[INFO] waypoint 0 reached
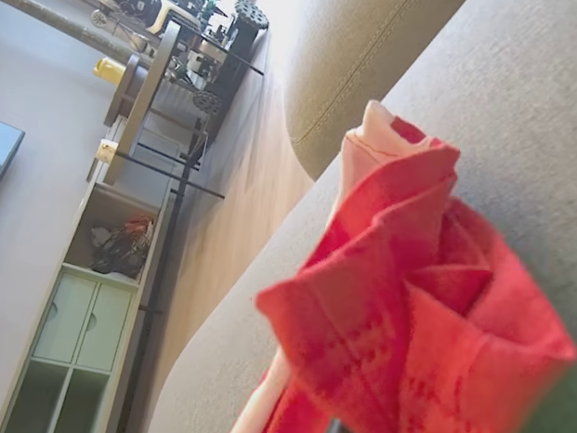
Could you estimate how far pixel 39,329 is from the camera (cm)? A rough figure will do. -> Looks like 206 cm.
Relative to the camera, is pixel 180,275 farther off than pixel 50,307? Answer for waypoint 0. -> Yes
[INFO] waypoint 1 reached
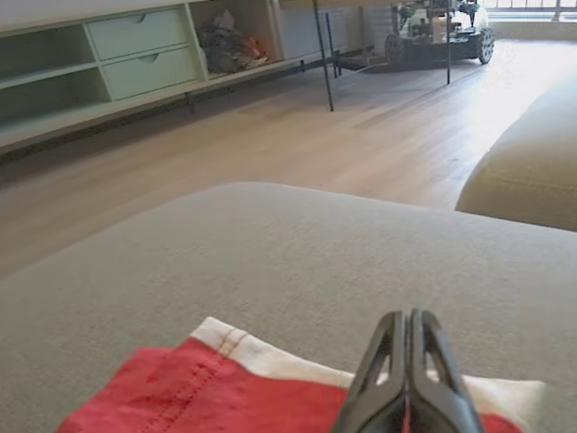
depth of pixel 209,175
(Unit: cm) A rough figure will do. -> 177 cm.
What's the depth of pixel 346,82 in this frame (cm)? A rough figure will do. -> Maybe 282 cm.
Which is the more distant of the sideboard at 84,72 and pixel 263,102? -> I think pixel 263,102.
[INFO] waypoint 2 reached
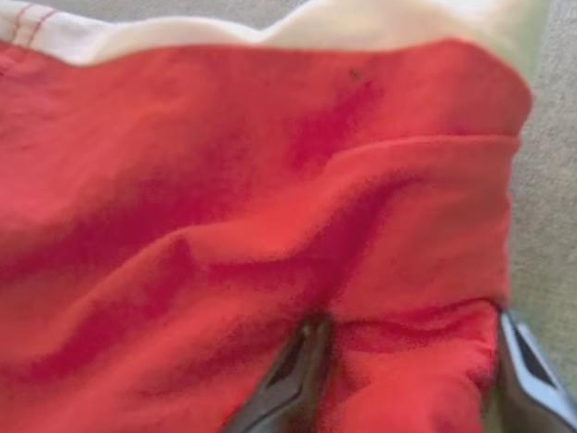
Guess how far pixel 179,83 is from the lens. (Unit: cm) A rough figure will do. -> Around 12 cm.
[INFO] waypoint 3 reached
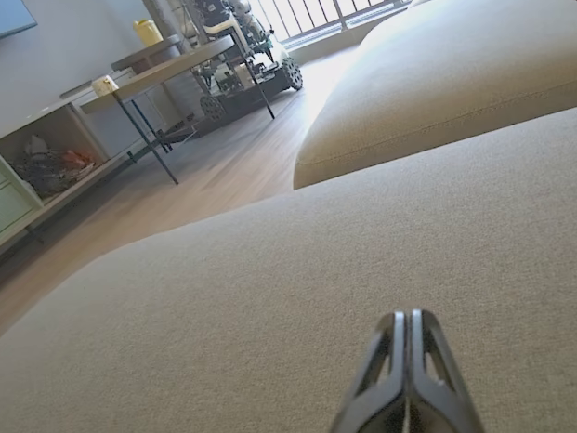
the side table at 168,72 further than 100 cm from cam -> Yes
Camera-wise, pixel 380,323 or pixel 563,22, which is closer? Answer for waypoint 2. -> That would be pixel 380,323.
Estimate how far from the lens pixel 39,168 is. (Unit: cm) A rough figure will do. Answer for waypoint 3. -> Roughly 269 cm.
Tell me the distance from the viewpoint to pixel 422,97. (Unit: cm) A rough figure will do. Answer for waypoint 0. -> About 20 cm.
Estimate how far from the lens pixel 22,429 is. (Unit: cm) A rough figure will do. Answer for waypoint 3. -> Roughly 36 cm.
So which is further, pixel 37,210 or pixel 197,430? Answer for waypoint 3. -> I'd go with pixel 37,210.
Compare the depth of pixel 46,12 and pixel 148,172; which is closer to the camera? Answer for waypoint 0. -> It looks like pixel 148,172 is nearer.
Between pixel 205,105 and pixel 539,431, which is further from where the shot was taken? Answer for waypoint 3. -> Pixel 205,105, by depth.
